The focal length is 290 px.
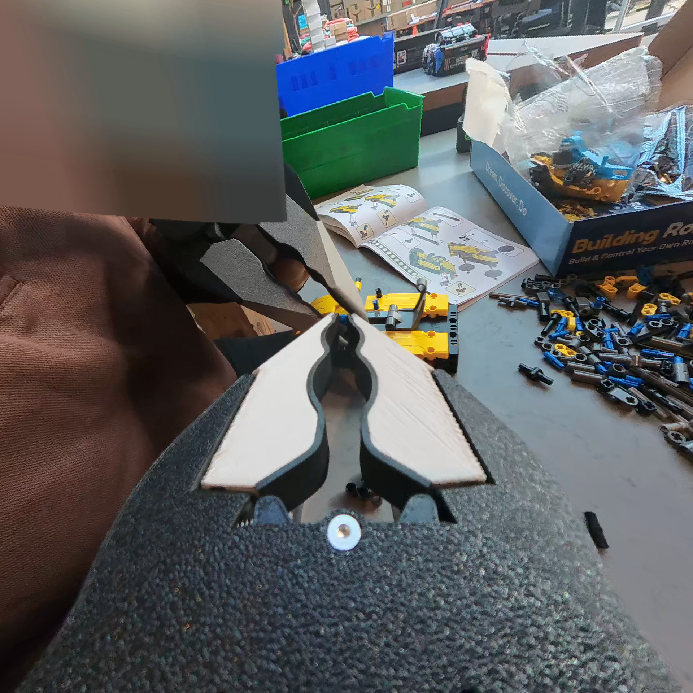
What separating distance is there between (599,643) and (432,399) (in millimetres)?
53

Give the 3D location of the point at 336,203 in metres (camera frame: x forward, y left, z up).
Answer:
(0.491, 0.017, 0.242)

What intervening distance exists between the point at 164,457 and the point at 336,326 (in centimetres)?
8.1

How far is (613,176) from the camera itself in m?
0.311

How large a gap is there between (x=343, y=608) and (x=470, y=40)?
1.039m

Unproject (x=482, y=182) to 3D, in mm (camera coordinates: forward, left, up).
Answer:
(452, -211, 254)

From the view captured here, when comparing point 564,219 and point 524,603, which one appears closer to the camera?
point 524,603

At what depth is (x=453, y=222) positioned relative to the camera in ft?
1.228

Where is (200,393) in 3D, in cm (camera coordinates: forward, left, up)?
(26.0, 13.1, -4.2)

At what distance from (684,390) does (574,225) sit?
0.142m

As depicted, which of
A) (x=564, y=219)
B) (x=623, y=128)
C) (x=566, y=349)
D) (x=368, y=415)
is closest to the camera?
(x=368, y=415)

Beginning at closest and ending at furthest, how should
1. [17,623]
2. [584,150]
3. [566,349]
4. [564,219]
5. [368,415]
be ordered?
1. [368,415]
2. [17,623]
3. [566,349]
4. [564,219]
5. [584,150]

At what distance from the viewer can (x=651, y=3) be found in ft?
10.144

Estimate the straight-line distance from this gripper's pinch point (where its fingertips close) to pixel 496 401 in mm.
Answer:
137

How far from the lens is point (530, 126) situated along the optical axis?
13.28 inches

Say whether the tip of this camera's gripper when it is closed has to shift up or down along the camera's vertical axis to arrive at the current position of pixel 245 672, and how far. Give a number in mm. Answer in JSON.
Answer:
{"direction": "down", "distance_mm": 56}

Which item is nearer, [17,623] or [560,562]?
[560,562]

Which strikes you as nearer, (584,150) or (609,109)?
(609,109)

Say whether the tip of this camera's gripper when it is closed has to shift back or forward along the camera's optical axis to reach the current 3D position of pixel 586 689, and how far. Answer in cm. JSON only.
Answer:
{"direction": "back", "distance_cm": 11.6}

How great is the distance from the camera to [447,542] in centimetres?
5.0

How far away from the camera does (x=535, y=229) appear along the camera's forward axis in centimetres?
30.3

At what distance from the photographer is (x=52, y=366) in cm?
15.8

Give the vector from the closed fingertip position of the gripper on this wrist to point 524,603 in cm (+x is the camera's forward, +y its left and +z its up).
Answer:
(-10.9, -2.7, -5.3)

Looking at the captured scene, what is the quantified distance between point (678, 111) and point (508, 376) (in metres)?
0.405

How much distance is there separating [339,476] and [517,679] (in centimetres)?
17.1

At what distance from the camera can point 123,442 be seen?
0.189 metres

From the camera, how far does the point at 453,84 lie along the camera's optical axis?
2.039 ft
